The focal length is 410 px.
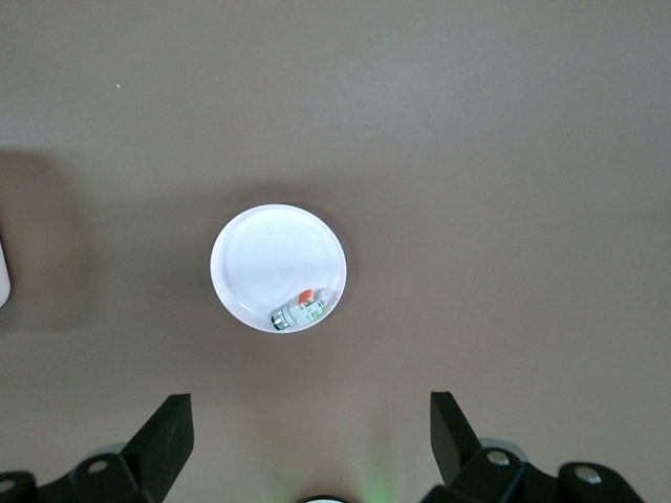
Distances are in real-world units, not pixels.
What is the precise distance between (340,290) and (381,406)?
20.7 cm

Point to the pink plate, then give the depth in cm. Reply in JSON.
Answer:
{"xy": [267, 257], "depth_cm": 56.1}

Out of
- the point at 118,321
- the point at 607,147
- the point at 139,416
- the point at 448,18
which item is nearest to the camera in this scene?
the point at 448,18

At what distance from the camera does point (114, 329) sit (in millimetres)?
595

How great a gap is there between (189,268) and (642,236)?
628 millimetres

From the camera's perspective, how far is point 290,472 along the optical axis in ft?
2.188

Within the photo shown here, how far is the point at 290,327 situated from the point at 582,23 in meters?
0.528

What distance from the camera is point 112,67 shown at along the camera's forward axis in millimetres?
495

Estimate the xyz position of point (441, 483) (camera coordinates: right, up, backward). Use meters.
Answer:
(0.173, -0.383, -0.669)

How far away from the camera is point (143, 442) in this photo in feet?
0.379

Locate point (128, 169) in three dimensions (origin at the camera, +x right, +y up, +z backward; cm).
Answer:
(-27.5, 11.0, -53.0)

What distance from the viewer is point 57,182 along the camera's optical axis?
53.5 centimetres

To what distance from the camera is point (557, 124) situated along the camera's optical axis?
1.678ft

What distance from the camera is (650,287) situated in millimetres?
572

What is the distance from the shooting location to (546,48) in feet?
1.597

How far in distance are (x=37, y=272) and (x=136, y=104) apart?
28.4cm

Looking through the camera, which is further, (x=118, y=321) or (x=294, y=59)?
(x=118, y=321)

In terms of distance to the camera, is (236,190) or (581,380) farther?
(581,380)
